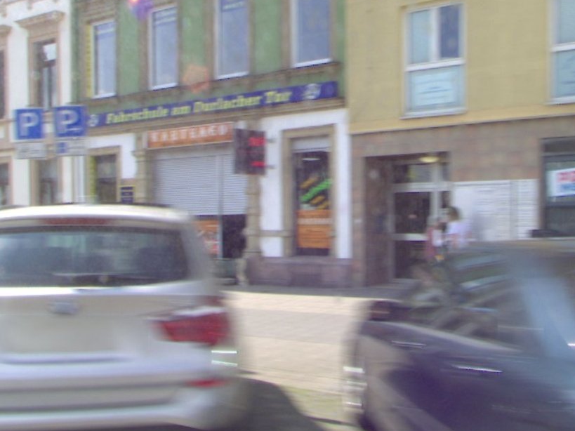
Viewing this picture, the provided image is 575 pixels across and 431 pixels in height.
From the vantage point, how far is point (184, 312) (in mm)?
3536

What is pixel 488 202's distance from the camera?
13372 millimetres

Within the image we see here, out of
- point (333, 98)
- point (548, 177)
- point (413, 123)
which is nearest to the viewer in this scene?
point (548, 177)

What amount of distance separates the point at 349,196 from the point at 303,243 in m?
1.84

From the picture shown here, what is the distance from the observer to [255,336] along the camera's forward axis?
390 inches

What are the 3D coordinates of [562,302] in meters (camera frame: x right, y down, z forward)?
(0.99, 0.30, 2.44)

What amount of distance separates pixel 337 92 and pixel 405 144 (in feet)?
6.77

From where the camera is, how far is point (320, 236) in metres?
16.1

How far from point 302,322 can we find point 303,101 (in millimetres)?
6419

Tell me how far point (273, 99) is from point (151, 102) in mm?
4212

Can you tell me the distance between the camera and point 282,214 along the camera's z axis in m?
16.4

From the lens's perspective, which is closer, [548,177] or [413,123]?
[548,177]

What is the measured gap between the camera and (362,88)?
15.0 metres

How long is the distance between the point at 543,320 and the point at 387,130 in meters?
12.4

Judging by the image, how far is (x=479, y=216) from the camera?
13549 millimetres

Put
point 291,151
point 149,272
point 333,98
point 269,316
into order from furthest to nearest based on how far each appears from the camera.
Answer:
point 291,151 → point 333,98 → point 269,316 → point 149,272

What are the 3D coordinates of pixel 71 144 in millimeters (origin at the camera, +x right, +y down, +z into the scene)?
(-2956, -933, 9605)

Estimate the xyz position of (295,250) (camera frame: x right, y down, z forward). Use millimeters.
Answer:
(196, 798, 16452)

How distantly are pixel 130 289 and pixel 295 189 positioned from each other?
13050 millimetres

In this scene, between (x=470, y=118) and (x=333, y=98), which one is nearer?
(x=470, y=118)

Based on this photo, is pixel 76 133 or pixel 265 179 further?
pixel 265 179

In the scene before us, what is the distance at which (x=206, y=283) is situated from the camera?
3.72 meters

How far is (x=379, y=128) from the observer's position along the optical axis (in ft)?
48.3
